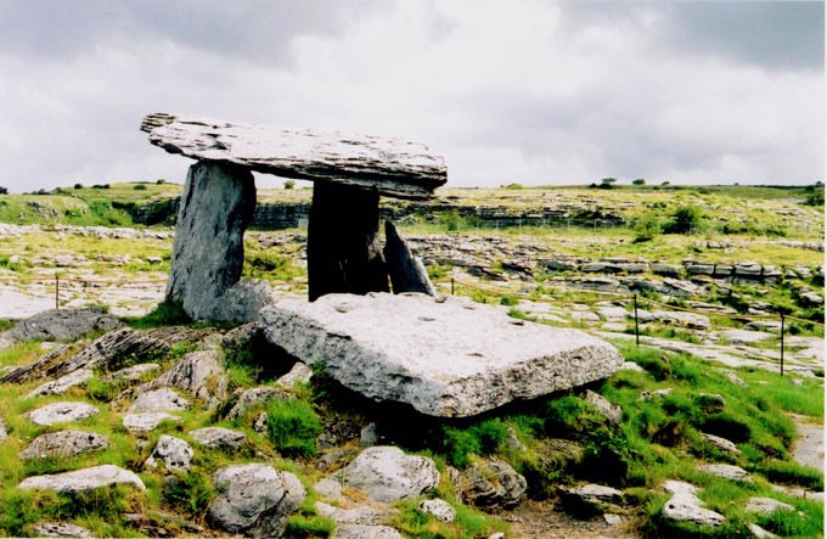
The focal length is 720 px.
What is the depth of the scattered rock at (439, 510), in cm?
659.4
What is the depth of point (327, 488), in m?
6.89
